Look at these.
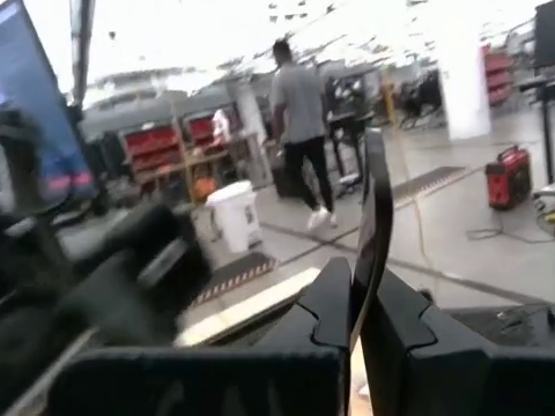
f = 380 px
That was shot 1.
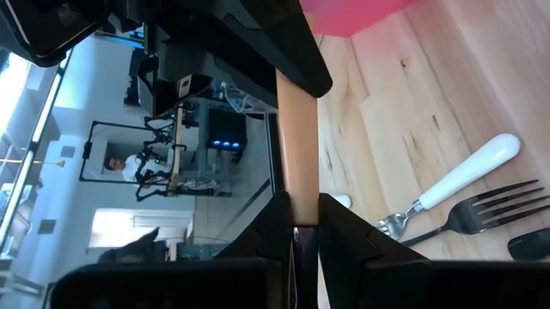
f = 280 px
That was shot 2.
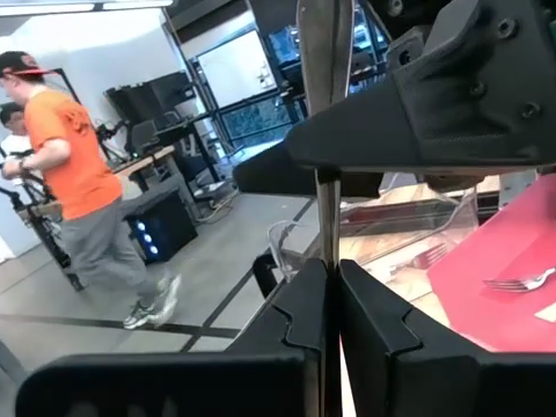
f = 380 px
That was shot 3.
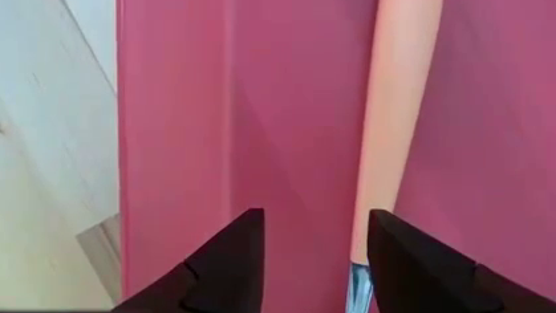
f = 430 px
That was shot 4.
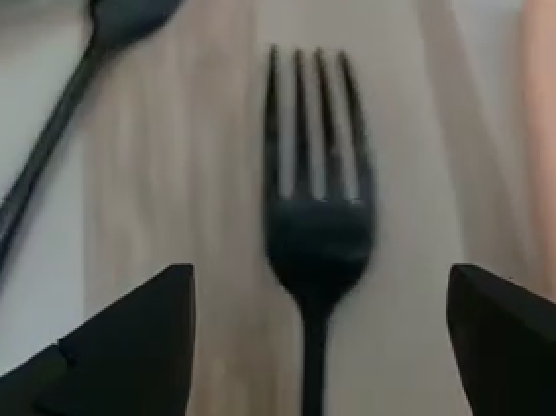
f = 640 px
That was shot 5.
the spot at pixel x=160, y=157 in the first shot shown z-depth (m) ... 5.25
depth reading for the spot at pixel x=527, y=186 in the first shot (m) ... 2.89
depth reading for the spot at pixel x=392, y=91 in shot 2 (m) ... 0.29
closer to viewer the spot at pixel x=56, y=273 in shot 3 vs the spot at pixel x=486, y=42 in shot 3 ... spot at pixel x=486, y=42 in shot 3
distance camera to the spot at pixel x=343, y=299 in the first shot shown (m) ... 0.08
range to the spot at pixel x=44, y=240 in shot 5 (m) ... 0.14
